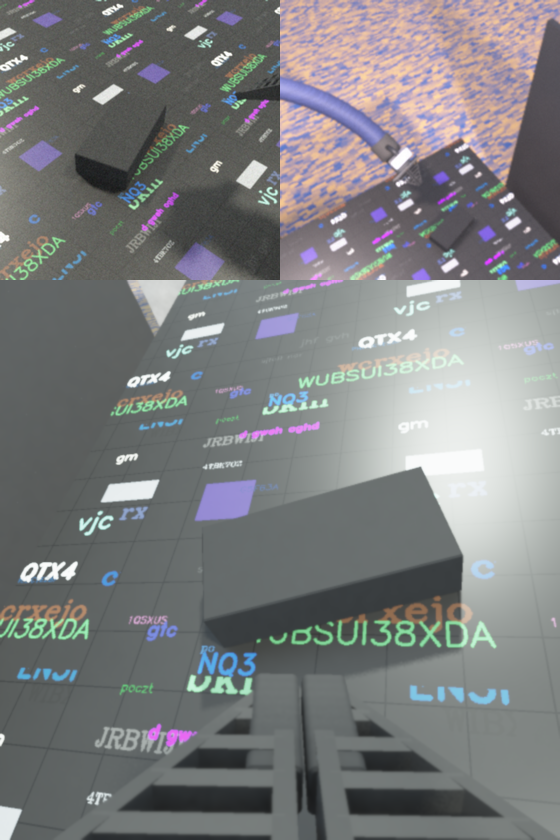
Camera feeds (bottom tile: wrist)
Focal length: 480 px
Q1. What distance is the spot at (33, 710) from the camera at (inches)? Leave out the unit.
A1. 10.1

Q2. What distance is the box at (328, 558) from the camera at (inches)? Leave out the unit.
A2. 9.0

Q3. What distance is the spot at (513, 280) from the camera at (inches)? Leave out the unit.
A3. 15.0

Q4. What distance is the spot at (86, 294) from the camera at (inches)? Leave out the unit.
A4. 33.1

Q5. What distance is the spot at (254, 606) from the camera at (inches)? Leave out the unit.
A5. 8.8

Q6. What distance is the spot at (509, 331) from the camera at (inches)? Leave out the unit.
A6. 13.5

